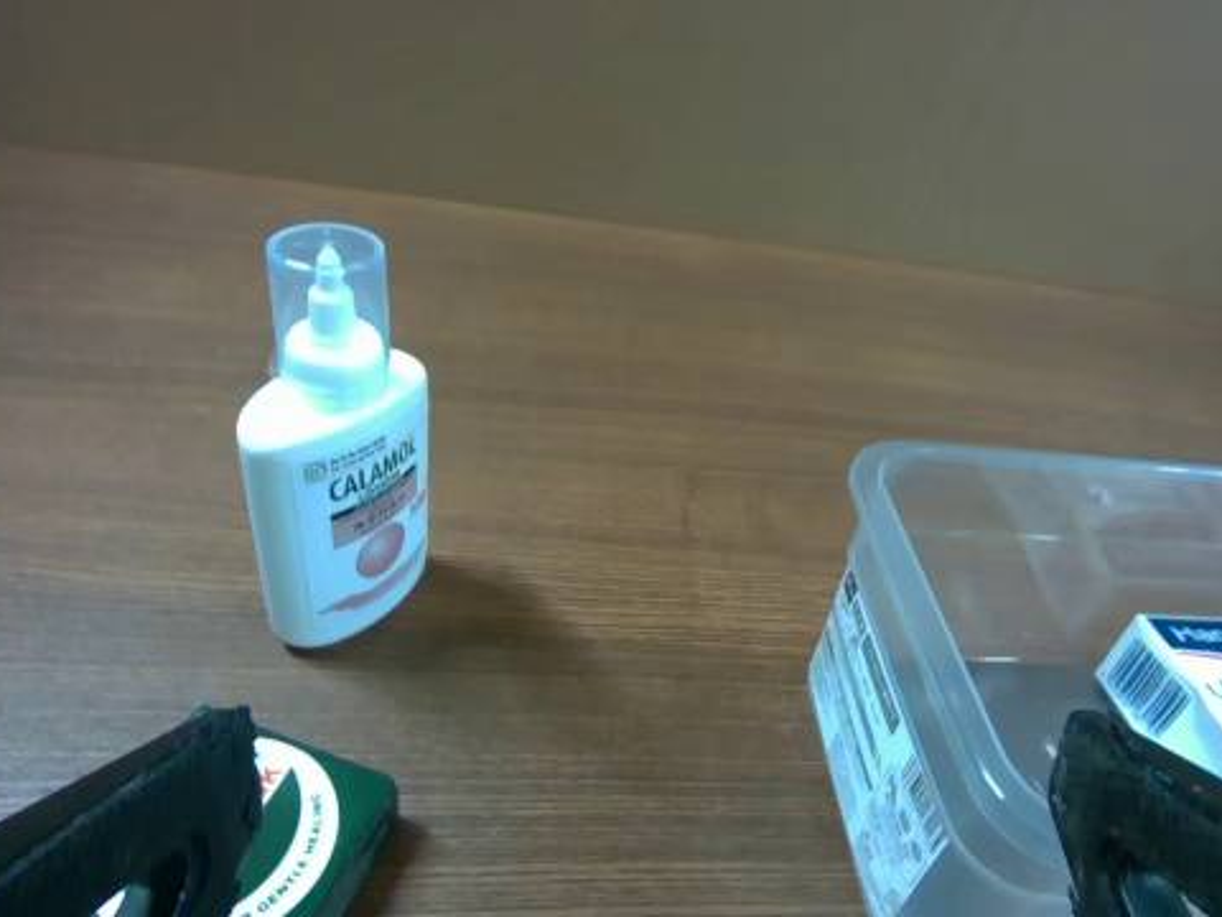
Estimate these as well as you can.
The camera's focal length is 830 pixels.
The white Calamol bottle has a width of 57 millimeters.
